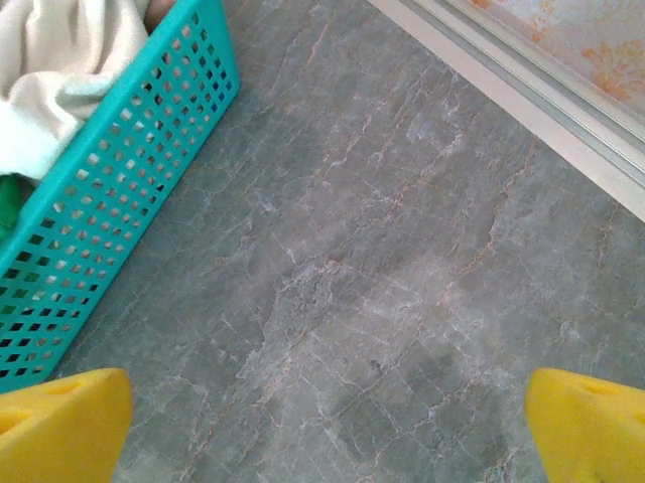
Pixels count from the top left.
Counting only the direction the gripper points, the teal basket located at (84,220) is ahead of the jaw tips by 0.14 m.
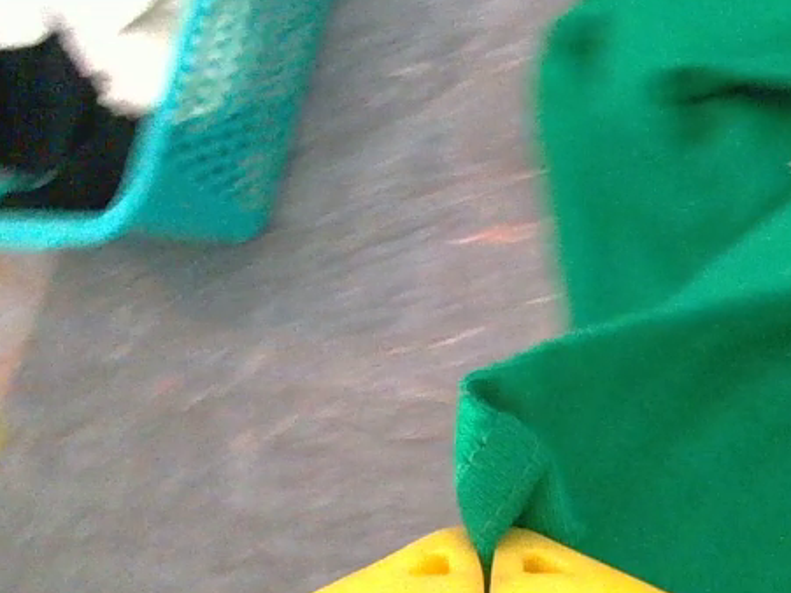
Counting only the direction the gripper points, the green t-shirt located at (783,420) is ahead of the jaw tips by 0.12 m.
